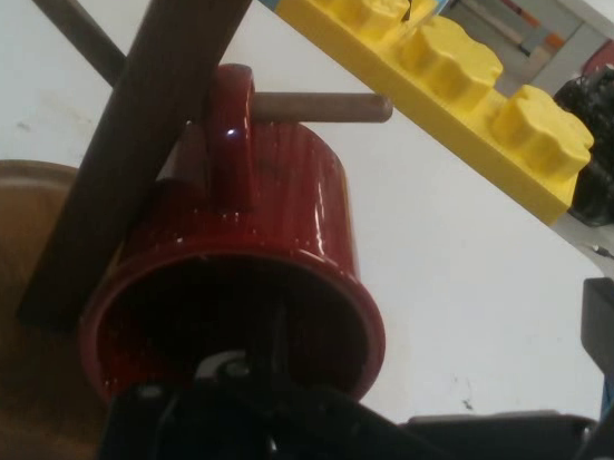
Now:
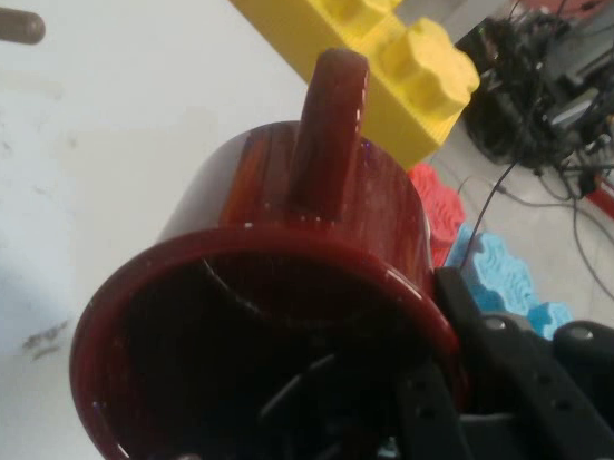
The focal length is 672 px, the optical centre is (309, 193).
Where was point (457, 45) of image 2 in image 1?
hidden
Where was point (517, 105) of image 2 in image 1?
[602, 163]
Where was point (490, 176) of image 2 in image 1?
[589, 240]
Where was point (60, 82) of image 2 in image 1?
hidden
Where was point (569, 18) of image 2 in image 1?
out of view
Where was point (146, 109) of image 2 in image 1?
hidden
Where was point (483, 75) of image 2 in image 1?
hidden
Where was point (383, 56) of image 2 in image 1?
[494, 127]
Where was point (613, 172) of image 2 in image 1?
out of view
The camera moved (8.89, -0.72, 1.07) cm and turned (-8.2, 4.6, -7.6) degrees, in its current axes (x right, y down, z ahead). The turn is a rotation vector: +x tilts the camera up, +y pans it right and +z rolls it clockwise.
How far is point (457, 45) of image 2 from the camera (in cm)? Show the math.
In image 1: hidden, so can't triangulate
Estimated depth ≈ 188.2 cm
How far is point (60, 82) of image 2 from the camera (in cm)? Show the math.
In image 1: hidden, so can't triangulate
Estimated depth ≈ 40.2 cm
